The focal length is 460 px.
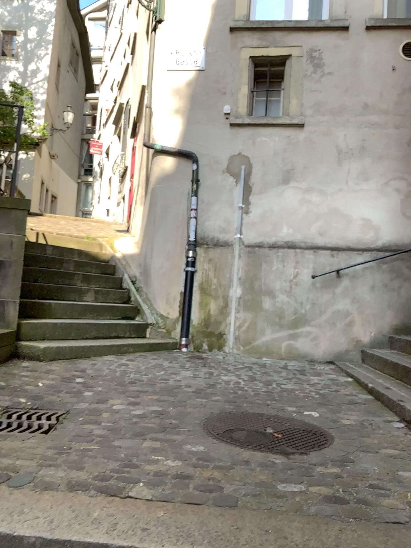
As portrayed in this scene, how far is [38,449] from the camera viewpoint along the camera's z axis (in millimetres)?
2029

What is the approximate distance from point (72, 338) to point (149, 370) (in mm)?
918

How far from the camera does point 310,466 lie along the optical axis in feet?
6.61

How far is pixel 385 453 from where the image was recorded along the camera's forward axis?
7.34 feet

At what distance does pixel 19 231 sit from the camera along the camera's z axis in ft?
13.7

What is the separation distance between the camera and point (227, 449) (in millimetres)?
2162

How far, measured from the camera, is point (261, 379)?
3.85m

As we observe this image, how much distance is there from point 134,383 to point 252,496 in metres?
1.90

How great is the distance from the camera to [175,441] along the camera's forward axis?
223 centimetres

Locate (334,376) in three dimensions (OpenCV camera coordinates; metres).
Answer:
(1.14, 0.93, 4.06)

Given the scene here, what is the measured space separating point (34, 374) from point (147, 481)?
2052mm

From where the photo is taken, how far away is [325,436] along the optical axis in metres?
2.43

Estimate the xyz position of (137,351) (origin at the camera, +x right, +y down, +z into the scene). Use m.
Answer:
(-0.74, 0.83, 4.84)

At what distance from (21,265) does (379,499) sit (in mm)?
3644

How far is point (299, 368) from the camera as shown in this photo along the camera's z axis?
14.5 feet

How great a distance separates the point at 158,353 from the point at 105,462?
2.95 m

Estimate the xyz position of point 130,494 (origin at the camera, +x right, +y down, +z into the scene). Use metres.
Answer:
(-0.27, 0.80, 1.65)
